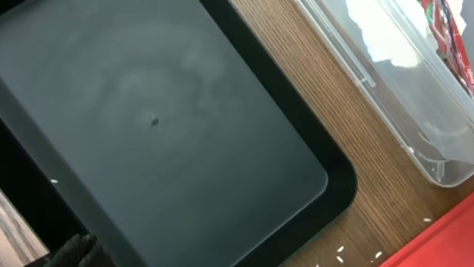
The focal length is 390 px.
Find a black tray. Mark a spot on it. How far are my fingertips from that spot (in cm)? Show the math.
Where the fingertips would meet: at (289, 256), depth: about 9.5 cm
Black tray: at (101, 78), depth: about 28.5 cm
Ahead = object depth - fingertip depth = 28.5 - 9.5 = 19.0 cm
Right of the fingertips: about -14.2 cm
Down from the fingertips: about -6.4 cm
Total distance = sqrt(ahead^2 + right^2 + down^2) = sqrt(19.0^2 + (-14.2)^2 + (-6.4)^2) = 24.6 cm
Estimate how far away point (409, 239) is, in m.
0.319
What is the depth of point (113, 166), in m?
0.281
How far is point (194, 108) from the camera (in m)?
0.295
